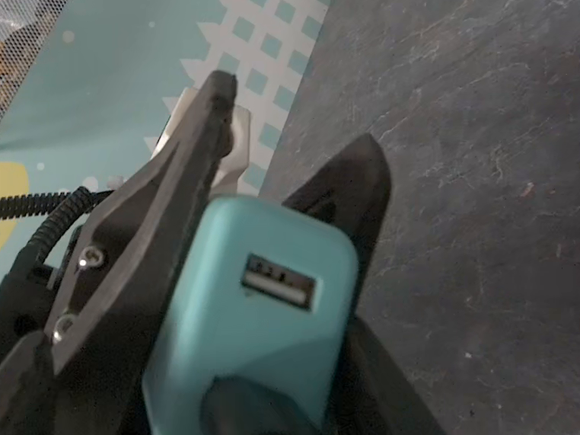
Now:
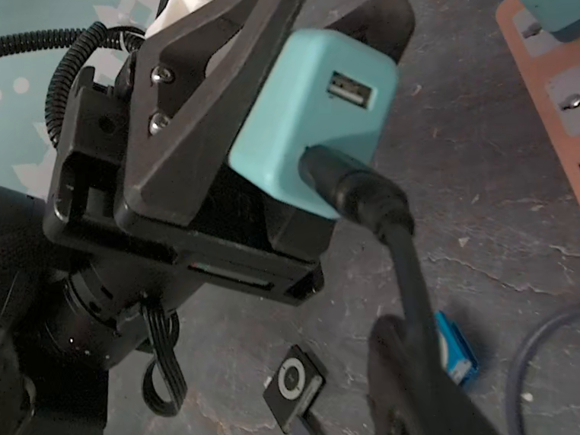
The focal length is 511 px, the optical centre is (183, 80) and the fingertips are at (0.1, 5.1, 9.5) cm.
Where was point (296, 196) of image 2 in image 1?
out of view
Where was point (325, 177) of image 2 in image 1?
out of view
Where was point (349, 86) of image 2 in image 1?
[281, 276]
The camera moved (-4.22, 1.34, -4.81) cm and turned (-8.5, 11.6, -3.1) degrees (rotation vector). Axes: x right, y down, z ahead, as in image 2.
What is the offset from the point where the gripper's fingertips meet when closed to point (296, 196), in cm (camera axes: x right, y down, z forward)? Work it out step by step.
Match in image 1: out of view, so can't triangulate
Estimated depth: about 12.2 cm
Right of the camera: about 2.7 cm
Down from the camera: about 2.6 cm
Offset = (right, down, depth) - fingertips = (2.7, 2.6, 12.2) - (0.1, 5.1, 9.5) = (2.6, -2.5, 2.7) cm
If I closed now, would that point be between the fingertips? no
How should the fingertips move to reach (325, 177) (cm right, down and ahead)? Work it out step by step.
Match in image 1: out of view, so can't triangulate
Estimated depth: about 11.3 cm
Right of the camera: about 3.1 cm
Down from the camera: about 2.0 cm
Offset = (right, down, depth) - fingertips = (3.1, 2.0, 11.3) - (0.1, 5.1, 9.5) = (3.0, -3.1, 1.8) cm
If I closed now, would that point be between the fingertips? no
